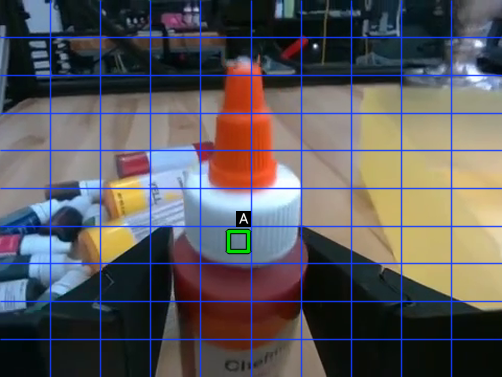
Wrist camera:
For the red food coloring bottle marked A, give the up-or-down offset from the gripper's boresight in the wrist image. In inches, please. up by 0.7 inches
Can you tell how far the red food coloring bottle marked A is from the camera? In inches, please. 2.9 inches
